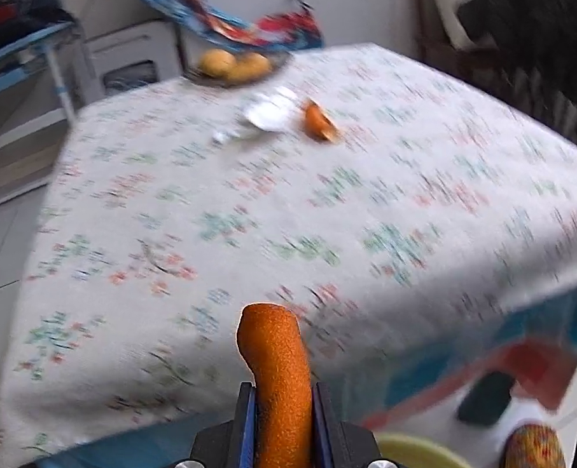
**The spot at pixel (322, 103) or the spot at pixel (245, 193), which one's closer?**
The spot at pixel (245, 193).

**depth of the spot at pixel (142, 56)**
116.2 cm.

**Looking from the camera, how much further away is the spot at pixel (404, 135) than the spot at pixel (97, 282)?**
11.9 cm.

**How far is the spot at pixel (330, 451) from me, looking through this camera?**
7.9 cm.

